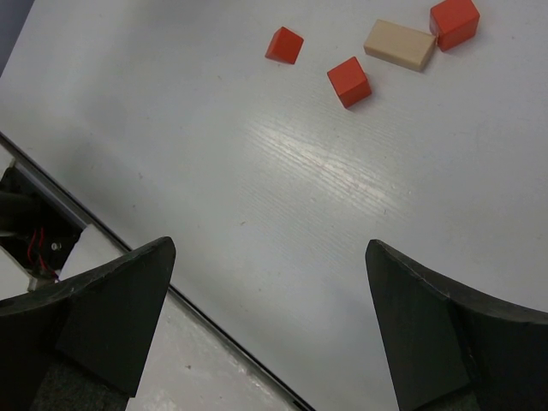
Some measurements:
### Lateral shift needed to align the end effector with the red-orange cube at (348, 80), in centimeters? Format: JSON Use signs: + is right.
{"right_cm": 6.6}

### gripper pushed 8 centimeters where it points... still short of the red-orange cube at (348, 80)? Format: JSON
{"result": true}

